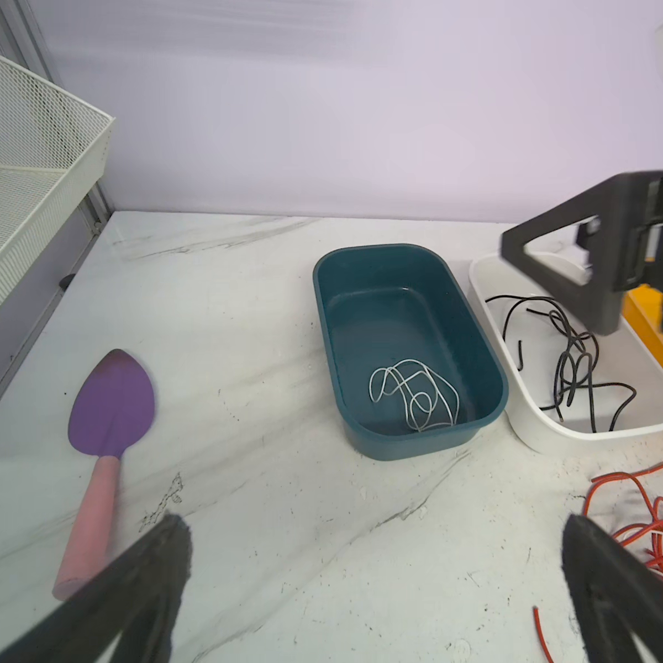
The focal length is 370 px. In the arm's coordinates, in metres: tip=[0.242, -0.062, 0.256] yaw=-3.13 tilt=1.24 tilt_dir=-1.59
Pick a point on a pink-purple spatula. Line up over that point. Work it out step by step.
Pink-purple spatula: pixel (111, 417)
Going straight down, the gripper lands at: (346, 656)
Offset right in the picture: about -0.229 m
Offset up in the picture: about 0.163 m
Picture right, in the arm's axes = (cos(yaw), sin(yaw)) = (cos(-3.13), sin(-3.13)) = (-1.000, -0.012)
Picture up, in the arm's axes = (-sin(yaw), cos(yaw)) = (0.012, -1.000)
Move = offset right * picture right + offset up * picture up = -0.229 * (-1.000, -0.012) + 0.163 * (0.012, -1.000) = (0.231, -0.160) m
Goal = tip + move = (0.242, -0.062) + (0.231, -0.160) = (0.473, -0.222) m
Length of the move = sqrt(0.231^2 + (-0.160)^2) = 0.281 m
Lined up already (within 0.02 m)? 0.281 >= 0.02, so no
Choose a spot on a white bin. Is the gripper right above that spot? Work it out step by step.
White bin: pixel (627, 364)
Going straight down, the gripper lands at: (346, 656)
Offset right in the picture: about 0.299 m
Offset up in the picture: about 0.227 m
Picture right, in the arm's axes = (cos(yaw), sin(yaw)) = (cos(-3.13), sin(-3.13)) = (-1.000, -0.012)
Picture up, in the arm's axes = (-sin(yaw), cos(yaw)) = (0.012, -1.000)
Move = offset right * picture right + offset up * picture up = 0.299 * (-1.000, -0.012) + 0.227 * (0.012, -1.000) = (-0.296, -0.231) m
Goal = tip + move = (0.242, -0.062) + (-0.296, -0.231) = (-0.054, -0.293) m
Length of the move = sqrt((-0.296)^2 + (-0.231)^2) = 0.375 m
Lined up (within 0.02 m)? 0.375 >= 0.02, so no
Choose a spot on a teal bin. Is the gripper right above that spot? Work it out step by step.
Teal bin: pixel (391, 302)
Going straight down, the gripper lands at: (346, 656)
Offset right in the picture: about 0.042 m
Offset up in the picture: about 0.333 m
Picture right, in the arm's axes = (cos(yaw), sin(yaw)) = (cos(-3.13), sin(-3.13)) = (-1.000, -0.012)
Picture up, in the arm's axes = (-sin(yaw), cos(yaw)) = (0.012, -1.000)
Move = offset right * picture right + offset up * picture up = 0.042 * (-1.000, -0.012) + 0.333 * (0.012, -1.000) = (-0.038, -0.334) m
Goal = tip + move = (0.242, -0.062) + (-0.038, -0.334) = (0.204, -0.396) m
Length of the move = sqrt((-0.038)^2 + (-0.334)^2) = 0.336 m
Lined up (within 0.02 m)? 0.336 >= 0.02, so no
